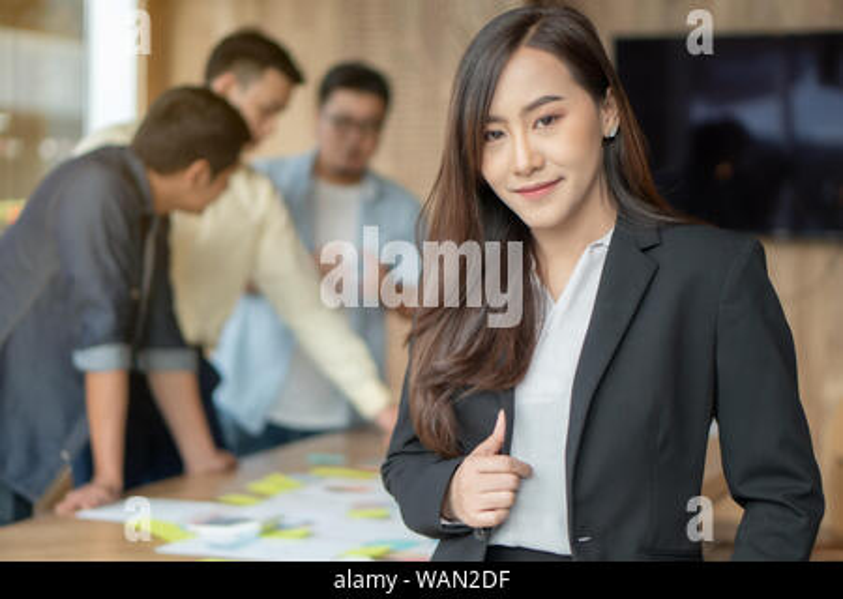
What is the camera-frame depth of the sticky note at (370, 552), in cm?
258.7
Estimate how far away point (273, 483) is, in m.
3.172
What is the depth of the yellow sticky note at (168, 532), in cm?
272.6
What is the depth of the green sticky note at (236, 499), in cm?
300.9
